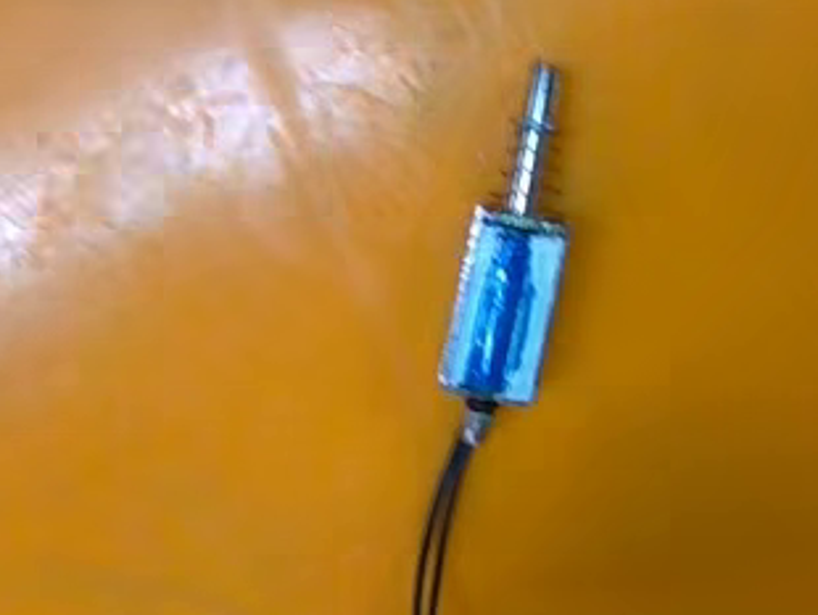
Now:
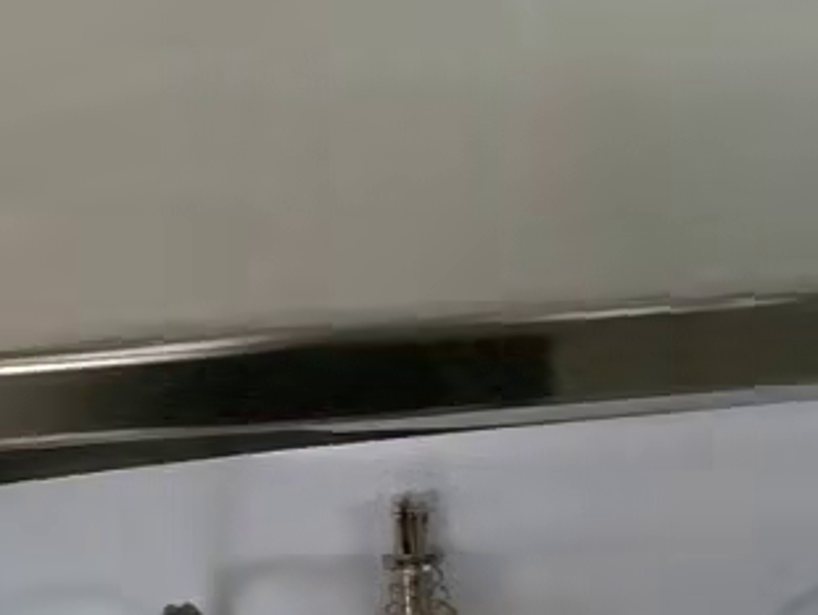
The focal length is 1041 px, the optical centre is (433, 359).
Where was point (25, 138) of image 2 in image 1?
out of view
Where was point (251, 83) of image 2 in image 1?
out of view
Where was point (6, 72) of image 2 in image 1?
out of view
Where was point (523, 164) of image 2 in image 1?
out of view
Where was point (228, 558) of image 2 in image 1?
out of view
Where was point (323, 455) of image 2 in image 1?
out of view
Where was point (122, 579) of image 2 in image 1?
out of view
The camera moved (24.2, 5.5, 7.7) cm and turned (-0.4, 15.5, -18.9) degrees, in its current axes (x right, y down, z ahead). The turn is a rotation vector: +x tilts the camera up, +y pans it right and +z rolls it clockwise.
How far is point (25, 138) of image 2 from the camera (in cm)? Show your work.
Match in image 1: out of view, so can't triangulate
Depth by eye ≈ 14.4 cm
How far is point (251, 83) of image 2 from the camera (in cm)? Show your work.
Match in image 1: out of view, so can't triangulate
Depth by eye ≈ 14.6 cm
